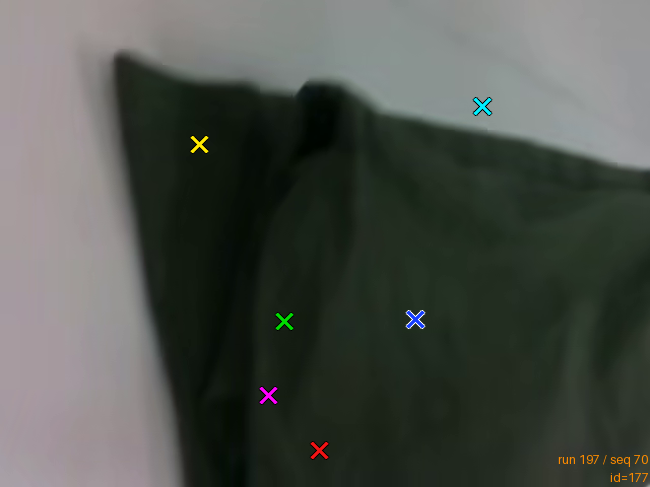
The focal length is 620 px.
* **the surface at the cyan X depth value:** 44 centimetres
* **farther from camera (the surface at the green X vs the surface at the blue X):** the surface at the blue X
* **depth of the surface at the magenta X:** 25 centimetres
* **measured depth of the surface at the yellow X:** 27 centimetres
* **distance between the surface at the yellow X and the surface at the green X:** 9 centimetres
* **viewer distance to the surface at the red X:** 26 centimetres
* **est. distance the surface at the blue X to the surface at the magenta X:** 10 centimetres
